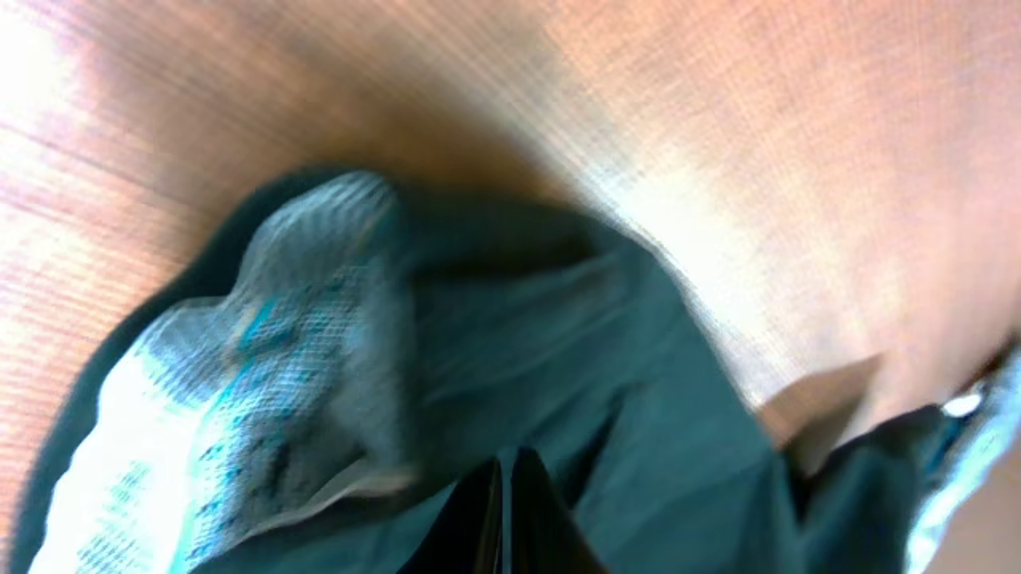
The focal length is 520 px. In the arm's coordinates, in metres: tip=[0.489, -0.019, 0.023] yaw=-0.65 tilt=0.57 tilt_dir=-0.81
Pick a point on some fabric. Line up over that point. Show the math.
Fabric: at (431, 337)
Going straight down, the gripper lands at: (442, 385)
Gap right in the image ≈ 0.000 m
Gap up in the image ≈ 0.012 m
Image right, in the arm's axes = (cos(yaw), sin(yaw)) = (cos(-0.65), sin(-0.65)) = (0.796, -0.605)
Image up, in the arm's axes = (-sin(yaw), cos(yaw)) = (0.605, 0.796)
Move = gap right × image right + gap up × image up = 0.000 × (0.796, -0.605) + 0.012 × (0.605, 0.796) = (0.007, 0.010) m
New position = tip + move = (0.489, -0.019) + (0.007, 0.010) = (0.496, -0.009) m
Length of the move = √(0.007² + 0.010²) = 0.012 m
Already lined up (within 0.02 m)? 0.012 < 0.02, so yes
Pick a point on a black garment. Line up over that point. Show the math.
Black garment: at (565, 365)
Going straight down, the gripper lands at: (442, 385)
Gap right in the image ≈ 0.034 m
Gap up in the image ≈ -0.009 m (measured in the arm's xy plane; from this camera angle, the point appears above the landing spot)
Image right, in the arm's axes = (cos(yaw), sin(yaw)) = (cos(-0.65), sin(-0.65)) = (0.796, -0.605)
Image up, in the arm's axes = (-sin(yaw), cos(yaw)) = (0.605, 0.796)
Move = gap right × image right + gap up × image up = 0.034 × (0.796, -0.605) + (-0.009) × (0.605, 0.796) = (0.022, -0.028) m
New position = tip + move = (0.489, -0.019) + (0.022, -0.028) = (0.511, -0.047) m
Length of the move = √(0.022² + (-0.028)²) = 0.036 m
Already lined up (within 0.02 m)? 0.036 ≥ 0.02, so no
